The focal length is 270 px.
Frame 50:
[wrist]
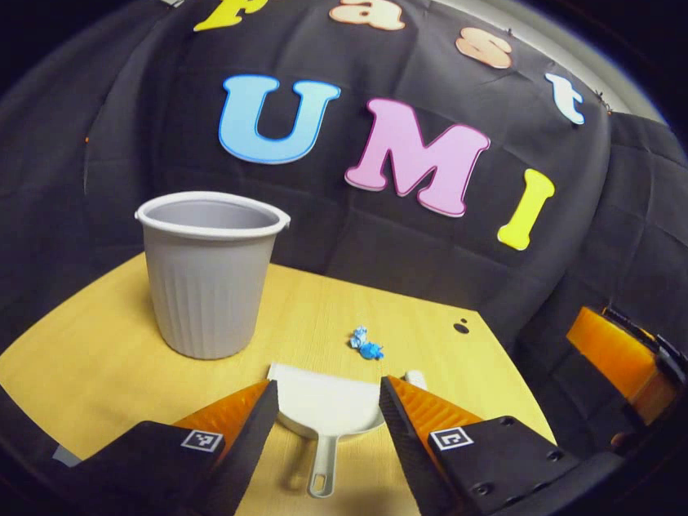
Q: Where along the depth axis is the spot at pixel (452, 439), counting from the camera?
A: 6.2 cm
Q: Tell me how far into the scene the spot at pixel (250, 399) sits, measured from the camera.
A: 10.7 cm
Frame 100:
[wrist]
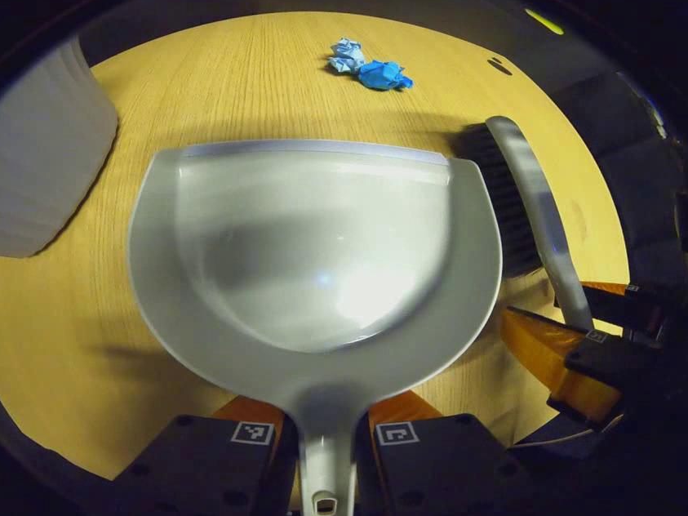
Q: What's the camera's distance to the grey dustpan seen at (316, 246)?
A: 13.2 cm
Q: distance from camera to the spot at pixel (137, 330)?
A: 11.1 cm
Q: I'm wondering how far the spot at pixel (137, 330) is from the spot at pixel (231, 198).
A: 10.3 cm
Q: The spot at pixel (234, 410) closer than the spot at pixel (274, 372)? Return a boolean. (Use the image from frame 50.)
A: True
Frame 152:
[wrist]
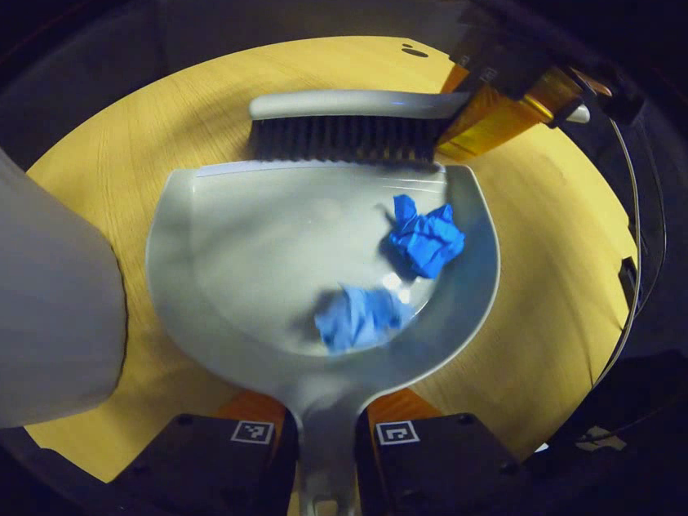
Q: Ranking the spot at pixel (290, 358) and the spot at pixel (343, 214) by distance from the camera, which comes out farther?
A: The spot at pixel (343, 214)
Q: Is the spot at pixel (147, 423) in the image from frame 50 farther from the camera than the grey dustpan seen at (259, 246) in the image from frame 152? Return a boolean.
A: False
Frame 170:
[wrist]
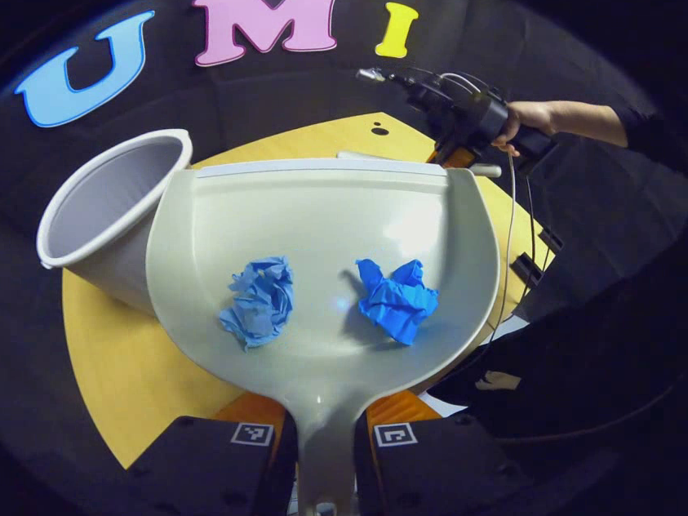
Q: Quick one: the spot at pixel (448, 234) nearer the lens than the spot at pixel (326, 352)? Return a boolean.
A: False
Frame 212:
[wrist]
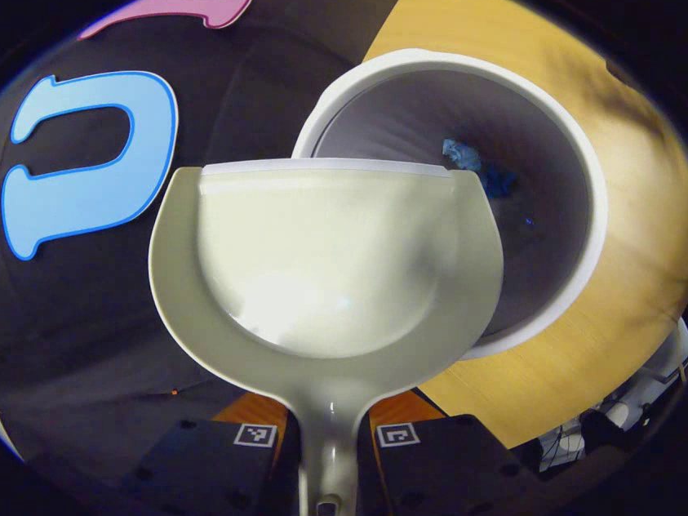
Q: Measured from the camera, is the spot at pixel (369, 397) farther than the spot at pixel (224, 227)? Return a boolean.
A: False
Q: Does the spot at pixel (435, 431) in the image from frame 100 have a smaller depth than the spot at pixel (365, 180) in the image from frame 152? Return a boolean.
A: True
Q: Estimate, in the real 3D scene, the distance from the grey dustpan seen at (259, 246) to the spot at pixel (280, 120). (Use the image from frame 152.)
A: 8.2 cm
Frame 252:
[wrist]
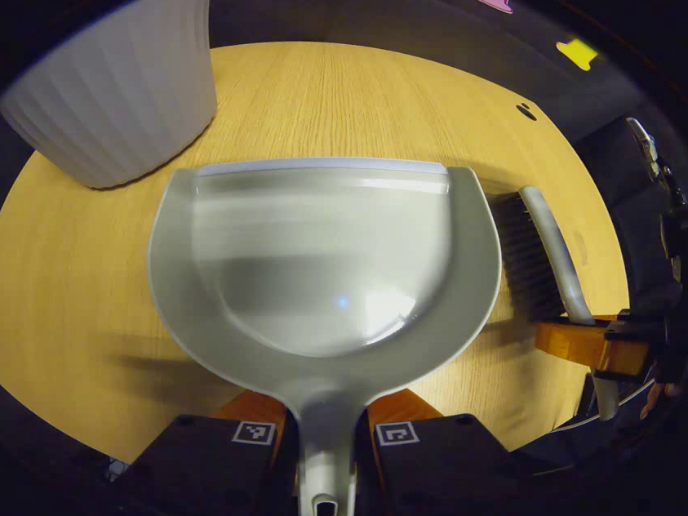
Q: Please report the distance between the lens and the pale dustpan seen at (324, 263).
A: 14.0 cm
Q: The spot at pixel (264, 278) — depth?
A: 13.5 cm
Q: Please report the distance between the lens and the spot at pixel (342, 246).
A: 14.2 cm
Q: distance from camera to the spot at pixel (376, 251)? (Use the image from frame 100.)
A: 13.7 cm
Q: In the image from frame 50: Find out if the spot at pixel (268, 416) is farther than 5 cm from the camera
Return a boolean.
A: True
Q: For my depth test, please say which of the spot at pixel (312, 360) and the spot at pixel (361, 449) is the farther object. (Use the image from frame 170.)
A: The spot at pixel (312, 360)
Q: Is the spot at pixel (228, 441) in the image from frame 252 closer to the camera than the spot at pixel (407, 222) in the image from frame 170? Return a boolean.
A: True
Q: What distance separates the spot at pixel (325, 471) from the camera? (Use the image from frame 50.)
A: 15.9 cm
